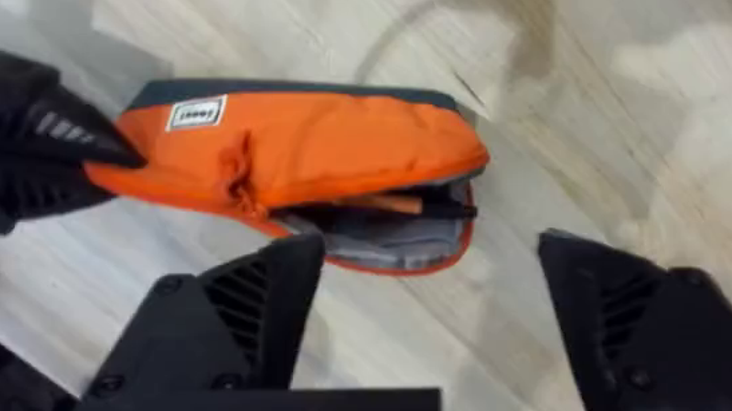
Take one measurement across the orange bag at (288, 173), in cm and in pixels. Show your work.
Actual size: about 18.6 cm
Endpoints: (147, 164), (468, 185)
Size in pixels = sqrt((468 - 147)^2 + (185 - 164)^2) = 322 px
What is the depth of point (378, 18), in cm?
29.7
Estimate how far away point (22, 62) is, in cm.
24.4
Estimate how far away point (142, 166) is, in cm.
27.6
